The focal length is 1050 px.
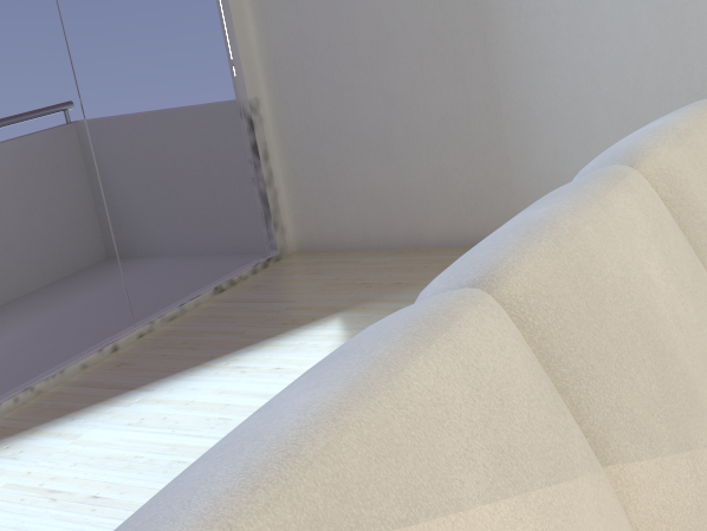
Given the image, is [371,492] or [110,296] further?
[110,296]

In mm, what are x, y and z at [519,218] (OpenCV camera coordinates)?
(223, -64, 1420)

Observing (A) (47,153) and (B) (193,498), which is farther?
(A) (47,153)

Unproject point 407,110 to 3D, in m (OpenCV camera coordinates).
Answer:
(0.23, -0.67, 4.57)

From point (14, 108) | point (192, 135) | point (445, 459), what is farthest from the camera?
point (192, 135)

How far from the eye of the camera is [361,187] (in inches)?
189

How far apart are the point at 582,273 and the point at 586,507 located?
1.03 feet

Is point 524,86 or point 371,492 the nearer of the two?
point 371,492

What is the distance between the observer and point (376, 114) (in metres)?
4.65

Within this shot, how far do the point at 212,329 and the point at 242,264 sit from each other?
748mm

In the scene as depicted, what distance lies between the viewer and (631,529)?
44.6 inches

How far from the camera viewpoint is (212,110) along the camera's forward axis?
15.2ft

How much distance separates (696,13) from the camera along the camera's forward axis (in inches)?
152

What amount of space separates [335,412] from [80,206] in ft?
10.7

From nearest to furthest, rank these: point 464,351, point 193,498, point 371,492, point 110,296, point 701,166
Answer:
point 193,498 → point 371,492 → point 464,351 → point 701,166 → point 110,296

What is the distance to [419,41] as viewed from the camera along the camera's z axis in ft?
14.6

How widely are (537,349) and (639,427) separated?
156 mm

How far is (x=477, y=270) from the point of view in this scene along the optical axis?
3.93 ft

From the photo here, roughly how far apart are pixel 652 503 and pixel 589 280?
261 mm

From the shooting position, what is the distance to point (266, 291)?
4.50 metres

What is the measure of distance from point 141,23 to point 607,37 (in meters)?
1.85

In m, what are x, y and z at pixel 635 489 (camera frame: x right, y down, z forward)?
(0.31, 0.25, 1.17)

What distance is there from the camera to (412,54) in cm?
447
